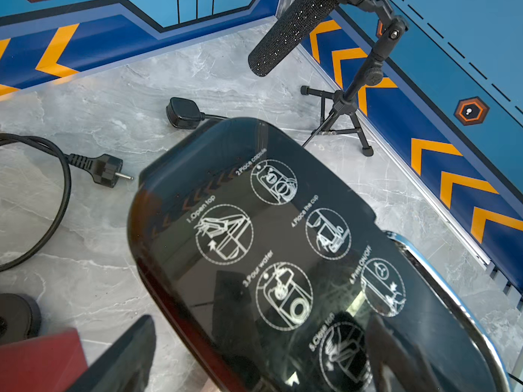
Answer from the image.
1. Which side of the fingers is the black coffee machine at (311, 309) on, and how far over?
Right by 0.019 m.
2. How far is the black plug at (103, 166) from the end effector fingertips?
0.299 m.
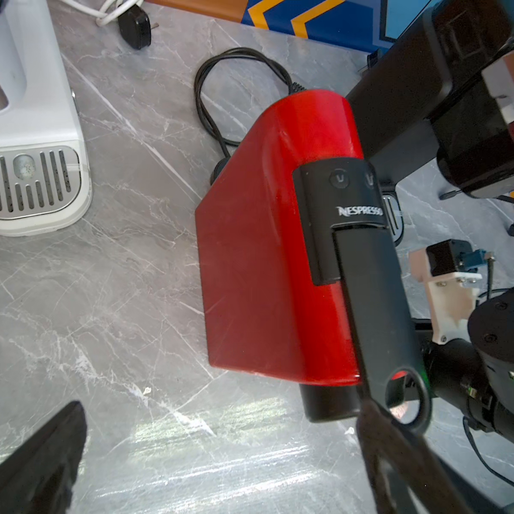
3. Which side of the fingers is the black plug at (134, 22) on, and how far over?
Left by 0.113 m.
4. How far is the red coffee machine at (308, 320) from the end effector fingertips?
0.087 m.
